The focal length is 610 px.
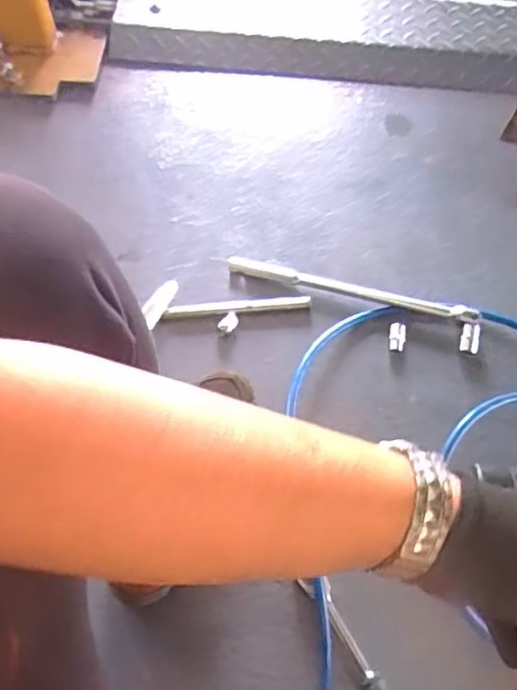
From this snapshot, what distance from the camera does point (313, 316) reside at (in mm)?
841

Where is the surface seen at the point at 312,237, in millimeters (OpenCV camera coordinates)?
(82, -162, 917)

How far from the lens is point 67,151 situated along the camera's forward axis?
1017mm

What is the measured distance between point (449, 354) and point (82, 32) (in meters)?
0.84

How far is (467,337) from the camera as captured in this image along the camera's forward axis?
0.82m

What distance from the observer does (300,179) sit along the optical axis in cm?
96.9

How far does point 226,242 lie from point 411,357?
31.7 centimetres

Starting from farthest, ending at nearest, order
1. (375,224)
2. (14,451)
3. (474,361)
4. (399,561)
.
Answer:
(375,224)
(474,361)
(399,561)
(14,451)

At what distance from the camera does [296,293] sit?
33.55 inches

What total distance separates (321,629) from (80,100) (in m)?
0.87

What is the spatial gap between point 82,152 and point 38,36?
296mm

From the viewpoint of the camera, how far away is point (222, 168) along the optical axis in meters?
0.98

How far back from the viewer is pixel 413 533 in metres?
0.28

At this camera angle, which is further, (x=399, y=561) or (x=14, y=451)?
(x=399, y=561)

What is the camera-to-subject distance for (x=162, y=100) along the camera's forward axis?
1043mm

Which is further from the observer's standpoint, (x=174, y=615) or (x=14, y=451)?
(x=174, y=615)

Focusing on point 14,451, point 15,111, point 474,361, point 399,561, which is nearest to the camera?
point 14,451

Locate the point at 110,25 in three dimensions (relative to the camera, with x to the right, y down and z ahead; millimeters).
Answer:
(-263, -569, 1086)

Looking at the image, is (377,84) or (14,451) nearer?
(14,451)

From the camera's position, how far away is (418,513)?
10.94 inches

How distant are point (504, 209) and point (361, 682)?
691 mm

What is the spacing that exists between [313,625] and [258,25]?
48.26 inches

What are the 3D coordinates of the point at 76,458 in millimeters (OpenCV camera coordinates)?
(-71, 44, 246)
